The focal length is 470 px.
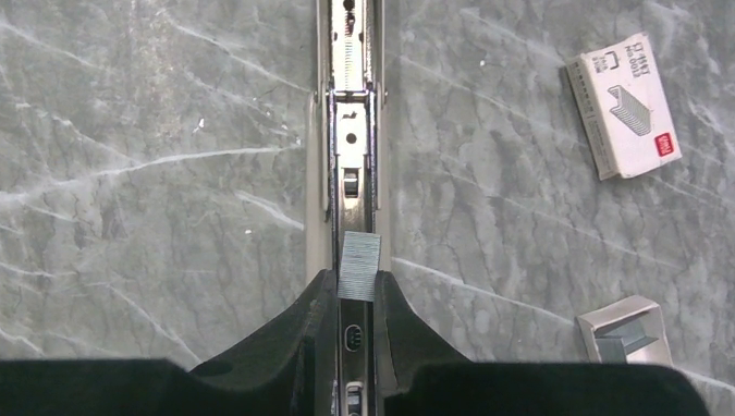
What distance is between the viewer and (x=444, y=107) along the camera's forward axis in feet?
0.650

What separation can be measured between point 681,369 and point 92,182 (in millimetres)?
268

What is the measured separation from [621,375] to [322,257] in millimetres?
159

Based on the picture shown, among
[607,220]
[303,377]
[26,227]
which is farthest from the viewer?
[607,220]

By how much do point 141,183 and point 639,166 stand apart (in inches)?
7.82

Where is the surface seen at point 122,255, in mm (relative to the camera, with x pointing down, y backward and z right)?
(19, -186, -97)

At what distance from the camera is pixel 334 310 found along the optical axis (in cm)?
12.6

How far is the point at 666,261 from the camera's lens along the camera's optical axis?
210 mm

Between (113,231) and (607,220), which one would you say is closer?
(113,231)

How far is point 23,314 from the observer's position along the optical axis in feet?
0.600

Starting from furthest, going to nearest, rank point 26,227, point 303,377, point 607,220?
point 607,220 > point 26,227 > point 303,377

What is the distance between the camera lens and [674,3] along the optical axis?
0.207 meters

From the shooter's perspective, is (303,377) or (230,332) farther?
(230,332)

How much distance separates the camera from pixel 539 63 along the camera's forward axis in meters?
0.202

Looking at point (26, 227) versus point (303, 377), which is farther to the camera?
point (26, 227)

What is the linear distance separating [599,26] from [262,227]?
0.547 ft

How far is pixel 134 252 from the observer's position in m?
0.187

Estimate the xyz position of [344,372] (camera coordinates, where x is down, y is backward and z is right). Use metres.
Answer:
(0.058, -0.163, -0.008)

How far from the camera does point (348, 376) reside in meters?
0.164

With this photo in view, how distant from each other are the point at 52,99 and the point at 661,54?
0.253 m

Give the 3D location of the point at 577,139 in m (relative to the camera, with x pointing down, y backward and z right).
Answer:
(-0.029, -0.204, 0.091)

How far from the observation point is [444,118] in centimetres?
19.8

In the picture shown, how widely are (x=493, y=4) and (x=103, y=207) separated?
0.584 ft
